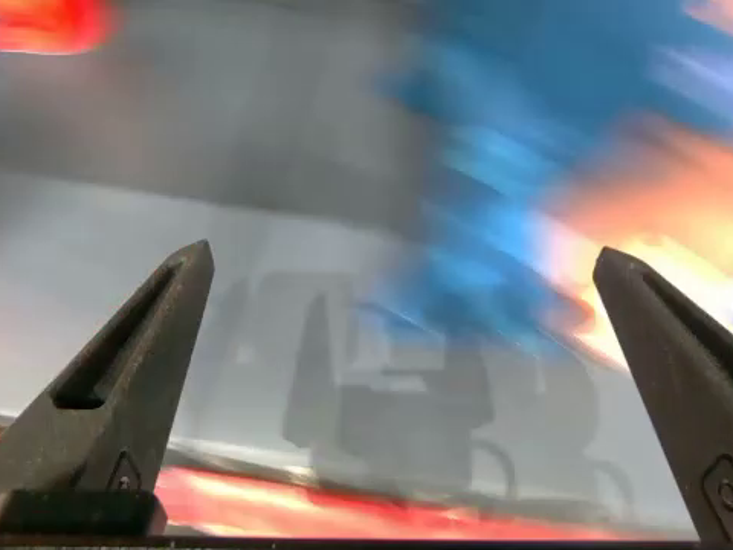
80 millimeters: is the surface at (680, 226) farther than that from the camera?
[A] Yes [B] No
[A] Yes
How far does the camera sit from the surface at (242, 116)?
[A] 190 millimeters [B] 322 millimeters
[B] 322 millimeters
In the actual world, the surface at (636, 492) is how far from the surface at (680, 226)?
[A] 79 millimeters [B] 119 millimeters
[B] 119 millimeters
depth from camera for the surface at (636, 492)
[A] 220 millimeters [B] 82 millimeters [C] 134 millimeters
[A] 220 millimeters
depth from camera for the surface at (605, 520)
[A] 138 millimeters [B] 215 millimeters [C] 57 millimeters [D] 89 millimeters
[B] 215 millimeters
